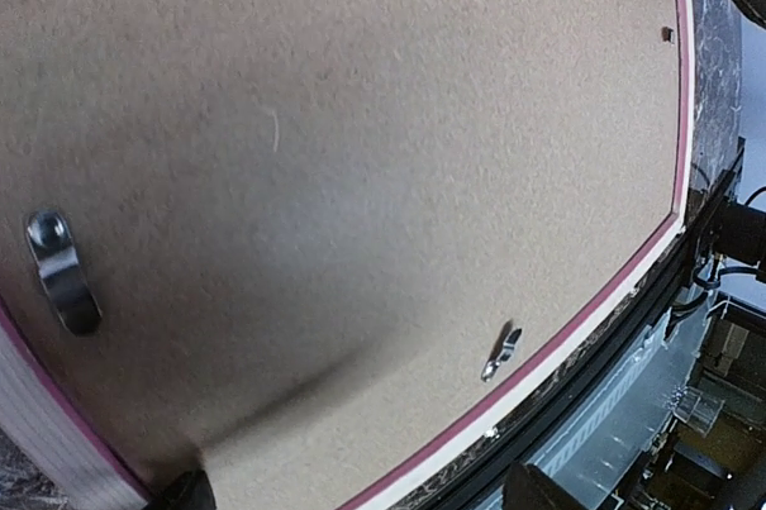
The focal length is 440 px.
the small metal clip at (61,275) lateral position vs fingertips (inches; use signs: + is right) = -2.3
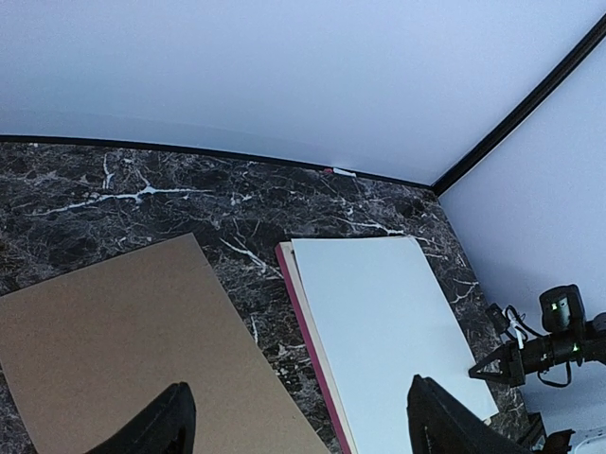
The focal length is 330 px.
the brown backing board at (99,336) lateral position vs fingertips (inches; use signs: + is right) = -8.9
